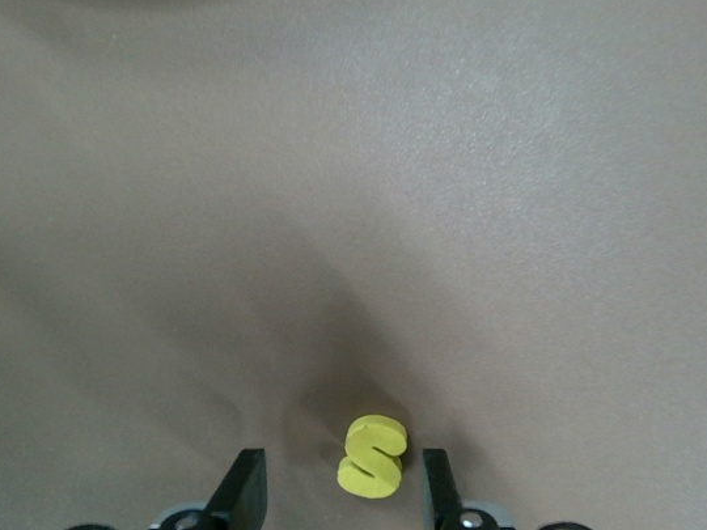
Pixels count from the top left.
the camera and the point at <96, 357> more than 14 inches apart? Write 1 for yes and 0 for no.
0
the camera and the point at <100, 43> more than 2.4 inches apart? Write 1 for yes and 0 for no.
1
the camera and the point at <297, 512> more than 4 inches apart? Write 1 for yes and 0 for no.
1
